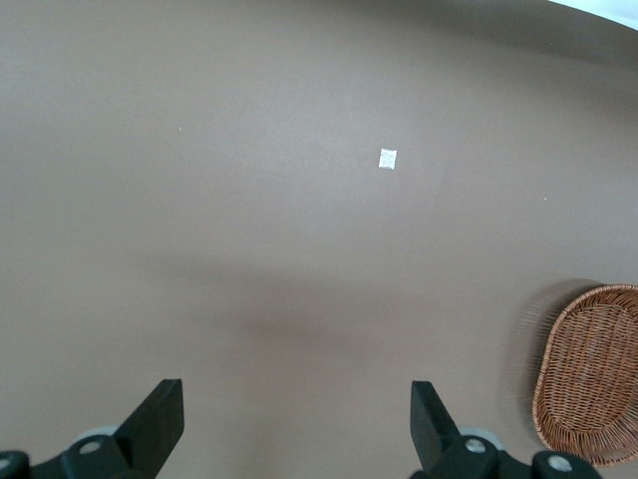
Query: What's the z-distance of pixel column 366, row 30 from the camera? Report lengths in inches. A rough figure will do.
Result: about 22 inches
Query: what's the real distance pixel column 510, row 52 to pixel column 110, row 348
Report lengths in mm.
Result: about 761 millimeters
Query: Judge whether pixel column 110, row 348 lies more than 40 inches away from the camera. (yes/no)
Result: no
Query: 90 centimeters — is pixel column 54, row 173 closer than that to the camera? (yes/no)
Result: yes
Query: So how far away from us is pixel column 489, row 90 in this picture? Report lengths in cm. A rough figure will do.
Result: about 57 centimeters
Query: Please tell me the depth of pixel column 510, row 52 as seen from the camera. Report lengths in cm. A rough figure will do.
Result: about 57 centimeters
